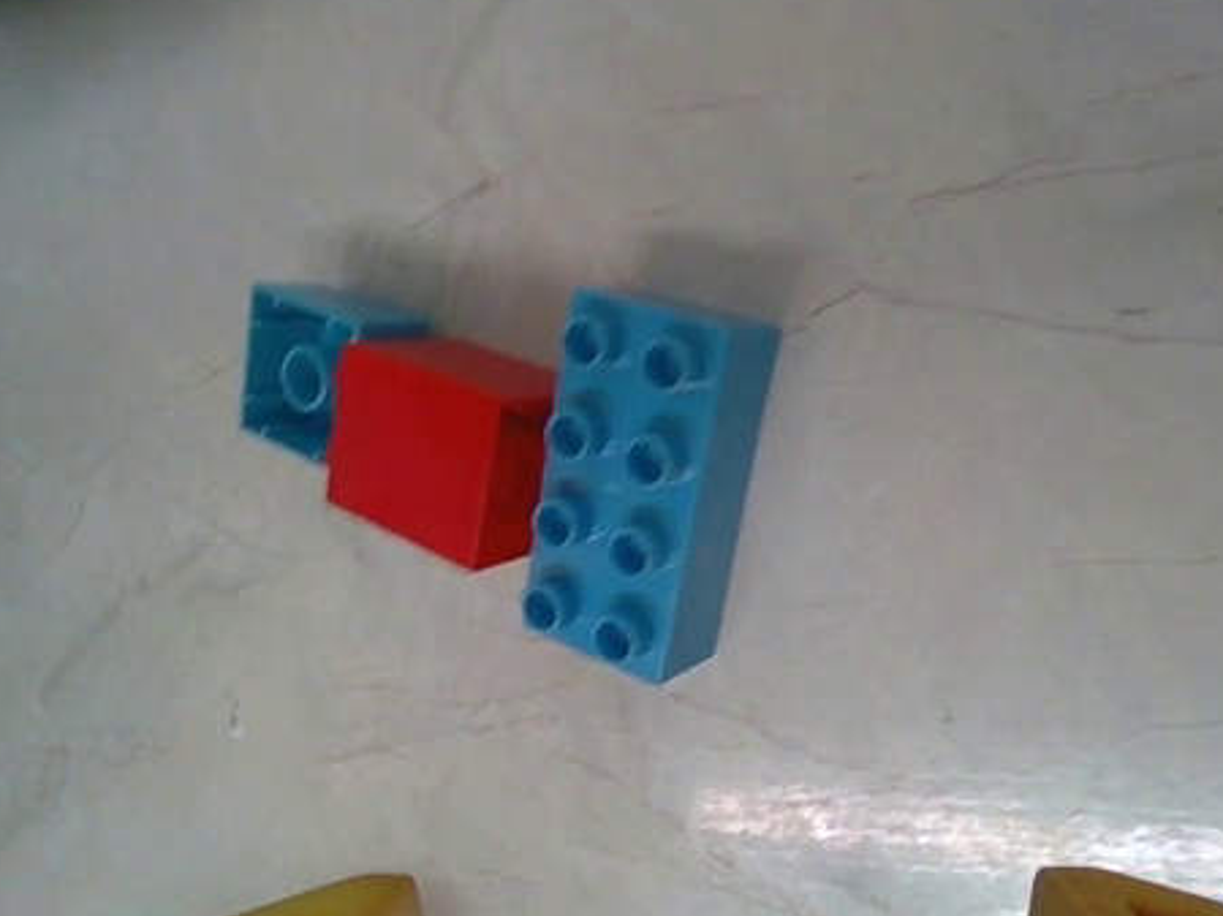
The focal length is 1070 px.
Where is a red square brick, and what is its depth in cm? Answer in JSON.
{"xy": [436, 436], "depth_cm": 18.6}
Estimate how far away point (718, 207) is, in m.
0.186
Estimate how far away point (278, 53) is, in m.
0.232
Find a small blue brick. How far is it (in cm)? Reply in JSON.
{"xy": [659, 395], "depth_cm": 17.6}
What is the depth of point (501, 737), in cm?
23.3
